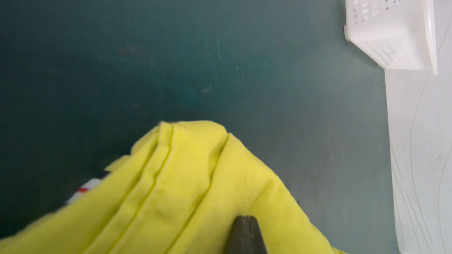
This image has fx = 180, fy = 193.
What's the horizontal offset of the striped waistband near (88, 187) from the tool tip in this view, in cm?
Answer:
Close to 6.1 cm left.
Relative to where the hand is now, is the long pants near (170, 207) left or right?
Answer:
Left.
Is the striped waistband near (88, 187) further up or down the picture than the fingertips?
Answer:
In the picture, the striped waistband near (88, 187) appears further up.
